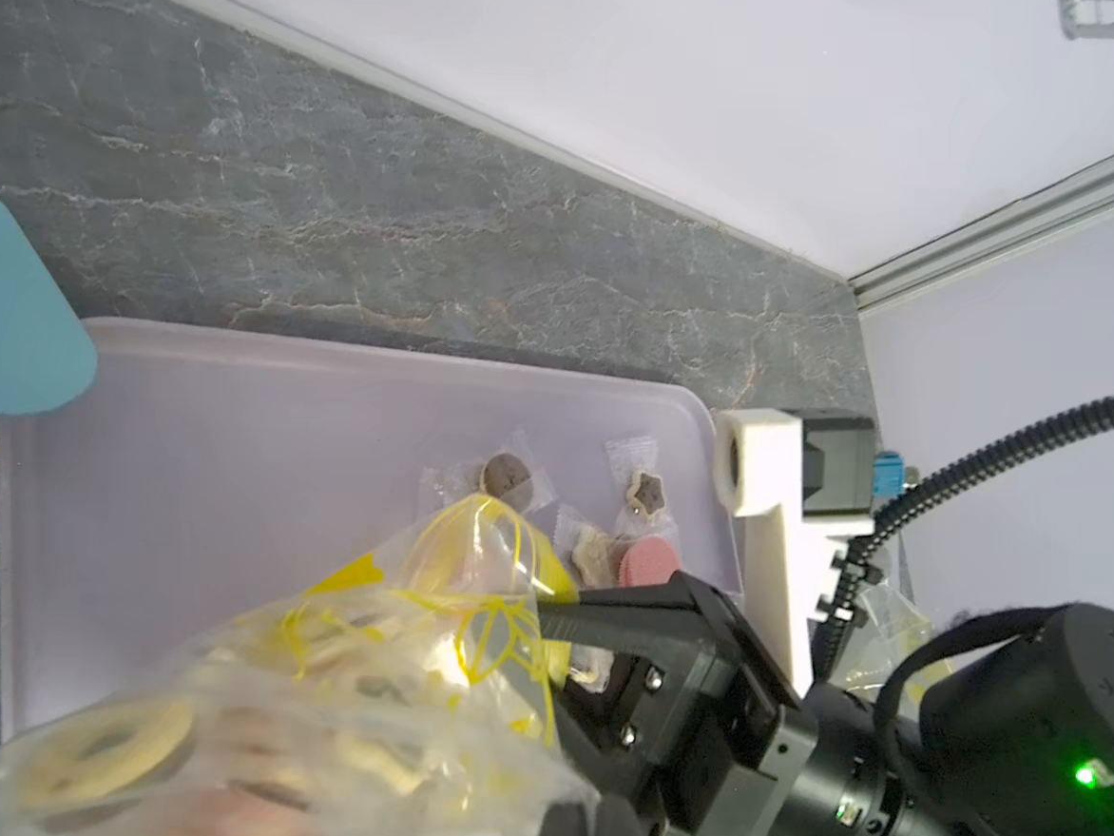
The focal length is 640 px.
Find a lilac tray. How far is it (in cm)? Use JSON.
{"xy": [238, 455], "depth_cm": 25.9}
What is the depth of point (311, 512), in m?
0.27
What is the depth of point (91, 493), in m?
0.23
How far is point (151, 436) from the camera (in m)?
0.24
